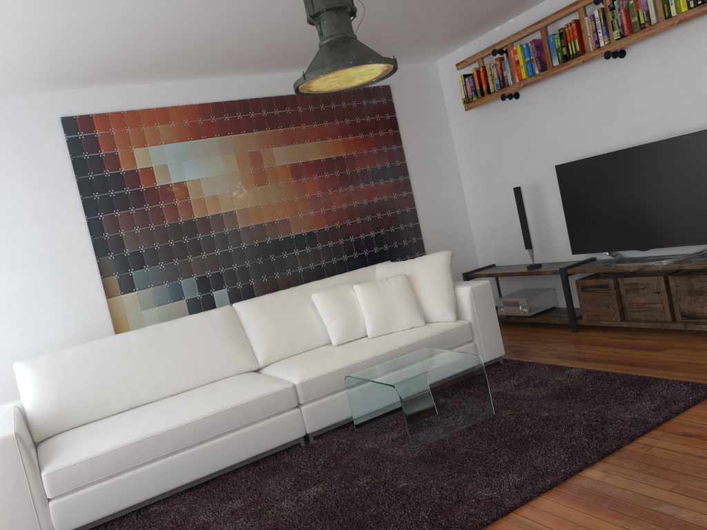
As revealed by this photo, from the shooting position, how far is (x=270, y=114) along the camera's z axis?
4965mm

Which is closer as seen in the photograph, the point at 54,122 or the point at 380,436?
the point at 380,436

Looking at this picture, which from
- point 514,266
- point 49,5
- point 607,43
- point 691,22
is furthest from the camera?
point 514,266

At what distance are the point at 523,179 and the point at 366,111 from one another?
58.8 inches

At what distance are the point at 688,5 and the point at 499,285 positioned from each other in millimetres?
2843

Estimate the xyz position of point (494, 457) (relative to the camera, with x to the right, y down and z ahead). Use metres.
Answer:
(0.63, 0.86, 2.74)

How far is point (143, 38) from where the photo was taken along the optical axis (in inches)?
142

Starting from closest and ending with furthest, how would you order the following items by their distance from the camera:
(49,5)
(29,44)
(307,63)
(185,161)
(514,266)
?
(49,5)
(29,44)
(185,161)
(307,63)
(514,266)

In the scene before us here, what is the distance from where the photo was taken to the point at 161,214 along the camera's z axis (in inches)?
177

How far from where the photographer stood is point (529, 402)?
334cm

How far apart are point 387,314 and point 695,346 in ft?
6.19

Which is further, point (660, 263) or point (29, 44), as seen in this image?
point (660, 263)

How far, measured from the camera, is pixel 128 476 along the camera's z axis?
117 inches

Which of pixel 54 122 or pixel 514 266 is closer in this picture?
pixel 54 122

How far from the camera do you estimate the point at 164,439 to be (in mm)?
3062

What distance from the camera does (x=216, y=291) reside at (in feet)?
15.4

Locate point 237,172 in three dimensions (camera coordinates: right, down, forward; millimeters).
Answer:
(-908, -724, 4807)

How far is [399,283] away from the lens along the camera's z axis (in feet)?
13.6

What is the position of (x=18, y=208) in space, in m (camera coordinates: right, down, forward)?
(-2.22, -0.37, 4.07)

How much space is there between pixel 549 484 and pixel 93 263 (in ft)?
10.9

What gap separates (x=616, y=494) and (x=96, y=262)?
354 cm

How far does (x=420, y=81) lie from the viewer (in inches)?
226

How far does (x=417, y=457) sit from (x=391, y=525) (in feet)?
1.98
